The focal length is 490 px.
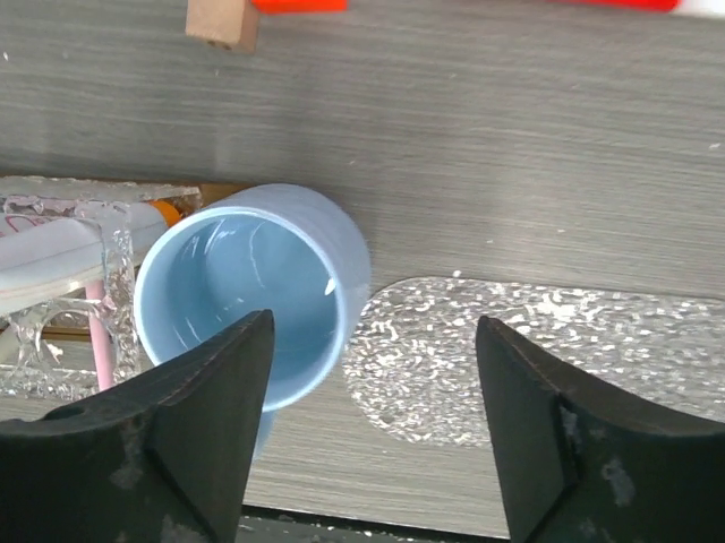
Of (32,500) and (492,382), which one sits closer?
(32,500)

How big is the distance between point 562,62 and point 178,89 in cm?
23.1

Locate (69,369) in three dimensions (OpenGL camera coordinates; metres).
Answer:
(-0.138, -0.046, -0.234)

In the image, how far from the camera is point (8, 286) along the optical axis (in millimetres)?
166

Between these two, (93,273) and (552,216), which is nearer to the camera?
(93,273)

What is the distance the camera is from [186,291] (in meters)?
0.248

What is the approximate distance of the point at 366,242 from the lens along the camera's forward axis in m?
0.311

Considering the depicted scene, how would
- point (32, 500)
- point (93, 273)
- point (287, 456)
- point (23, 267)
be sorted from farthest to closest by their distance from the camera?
point (287, 456)
point (93, 273)
point (23, 267)
point (32, 500)

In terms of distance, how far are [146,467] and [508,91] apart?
0.924 feet

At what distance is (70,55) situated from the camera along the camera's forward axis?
301 millimetres

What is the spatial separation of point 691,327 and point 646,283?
0.142 feet

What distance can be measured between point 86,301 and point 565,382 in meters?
0.205

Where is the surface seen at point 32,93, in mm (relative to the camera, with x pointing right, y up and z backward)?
(-203, 110, -307)

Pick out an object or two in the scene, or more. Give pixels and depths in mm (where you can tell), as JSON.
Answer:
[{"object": "light blue mug", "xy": [249, 289], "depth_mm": 296}, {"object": "white toothpaste tube", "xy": [0, 265], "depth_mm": 163}, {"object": "small brown block", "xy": [220, 20]}, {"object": "pink toothbrush", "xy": [100, 328], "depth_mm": 223}]

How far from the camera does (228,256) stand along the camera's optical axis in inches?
11.28

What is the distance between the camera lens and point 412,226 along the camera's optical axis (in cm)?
30.8

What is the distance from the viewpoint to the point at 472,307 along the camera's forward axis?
316 millimetres

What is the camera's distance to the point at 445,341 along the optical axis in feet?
1.055
